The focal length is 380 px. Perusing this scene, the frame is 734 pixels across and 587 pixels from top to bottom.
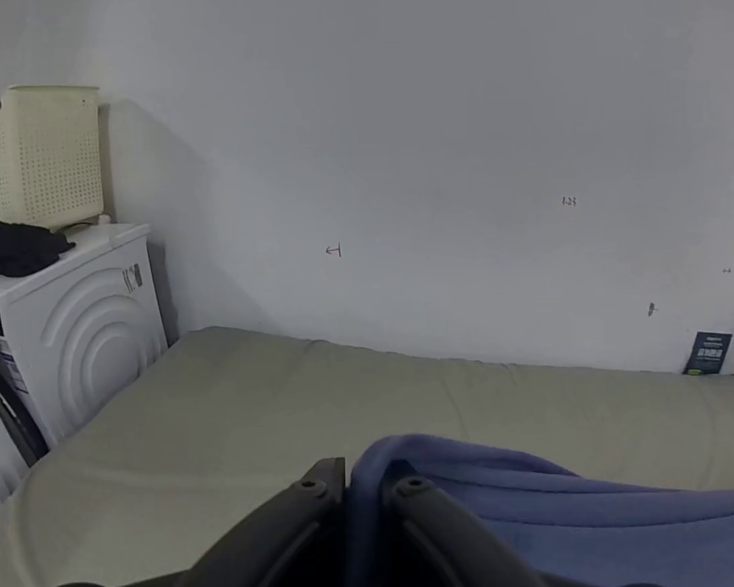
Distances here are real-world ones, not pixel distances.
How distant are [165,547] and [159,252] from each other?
104.0 centimetres

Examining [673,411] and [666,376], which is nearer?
[673,411]

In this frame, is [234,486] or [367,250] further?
[367,250]

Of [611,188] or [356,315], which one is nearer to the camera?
[611,188]

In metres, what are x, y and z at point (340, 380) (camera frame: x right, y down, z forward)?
(-0.066, 0.222, 0.954)

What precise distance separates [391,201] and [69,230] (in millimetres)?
1091

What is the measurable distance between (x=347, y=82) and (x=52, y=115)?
2.964ft

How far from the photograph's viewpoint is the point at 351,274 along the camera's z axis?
112.1cm

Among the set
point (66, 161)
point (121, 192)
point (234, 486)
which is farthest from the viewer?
point (121, 192)

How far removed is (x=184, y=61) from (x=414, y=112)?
74.0 centimetres

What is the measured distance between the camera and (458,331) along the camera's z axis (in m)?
1.12

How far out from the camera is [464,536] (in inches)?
2.65

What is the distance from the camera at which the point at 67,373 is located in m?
0.77

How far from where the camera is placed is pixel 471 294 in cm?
106.6

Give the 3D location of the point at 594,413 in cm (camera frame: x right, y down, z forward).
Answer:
(56.5, 29.5, 81.0)

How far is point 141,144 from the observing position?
109.9 cm

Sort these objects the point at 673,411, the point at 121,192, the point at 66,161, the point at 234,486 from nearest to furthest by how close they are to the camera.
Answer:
the point at 234,486
the point at 673,411
the point at 66,161
the point at 121,192

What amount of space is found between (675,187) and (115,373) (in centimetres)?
170.4

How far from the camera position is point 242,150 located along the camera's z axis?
104.3cm

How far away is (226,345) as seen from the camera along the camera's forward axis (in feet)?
3.56

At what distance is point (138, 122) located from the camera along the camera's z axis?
107.1cm

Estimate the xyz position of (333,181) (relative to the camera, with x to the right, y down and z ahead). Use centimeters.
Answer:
(-9.3, -31.1, 103.0)

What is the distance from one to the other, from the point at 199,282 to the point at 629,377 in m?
1.43
